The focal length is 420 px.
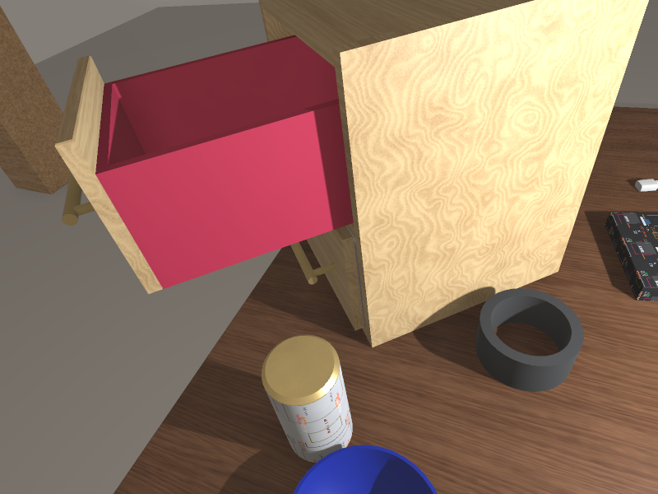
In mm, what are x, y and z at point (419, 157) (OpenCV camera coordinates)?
(75, -73, 349)

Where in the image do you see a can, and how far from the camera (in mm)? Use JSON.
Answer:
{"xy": [308, 395], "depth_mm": 329}

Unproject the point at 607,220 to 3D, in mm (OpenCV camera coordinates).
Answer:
(382, -37, 583)

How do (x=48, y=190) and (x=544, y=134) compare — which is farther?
(x=48, y=190)

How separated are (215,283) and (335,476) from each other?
1312 mm

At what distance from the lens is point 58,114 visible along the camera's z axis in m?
2.23

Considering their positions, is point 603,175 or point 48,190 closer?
point 603,175

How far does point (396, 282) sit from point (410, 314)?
2.53 inches

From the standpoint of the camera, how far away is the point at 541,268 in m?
0.52

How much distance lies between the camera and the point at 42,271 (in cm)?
180.6

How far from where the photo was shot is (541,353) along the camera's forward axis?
18.20 inches

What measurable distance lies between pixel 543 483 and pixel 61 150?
458mm

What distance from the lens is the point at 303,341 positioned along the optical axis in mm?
367

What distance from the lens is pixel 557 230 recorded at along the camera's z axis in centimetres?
48.6

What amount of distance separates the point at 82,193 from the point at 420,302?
2.28m

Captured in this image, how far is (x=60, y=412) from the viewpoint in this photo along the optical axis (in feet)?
4.24

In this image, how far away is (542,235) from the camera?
0.48 meters

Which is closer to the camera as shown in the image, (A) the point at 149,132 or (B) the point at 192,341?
(A) the point at 149,132
